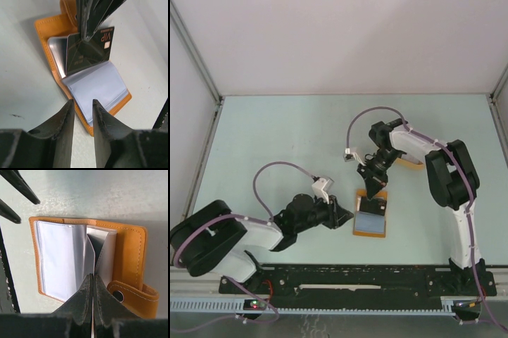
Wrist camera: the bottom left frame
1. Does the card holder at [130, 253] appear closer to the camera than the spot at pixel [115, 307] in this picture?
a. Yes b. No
b
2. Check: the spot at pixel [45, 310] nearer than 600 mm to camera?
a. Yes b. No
a
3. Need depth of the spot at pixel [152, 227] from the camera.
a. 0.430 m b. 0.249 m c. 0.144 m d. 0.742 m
c
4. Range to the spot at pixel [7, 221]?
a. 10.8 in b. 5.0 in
a
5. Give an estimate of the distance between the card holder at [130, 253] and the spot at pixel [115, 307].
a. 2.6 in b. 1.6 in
a
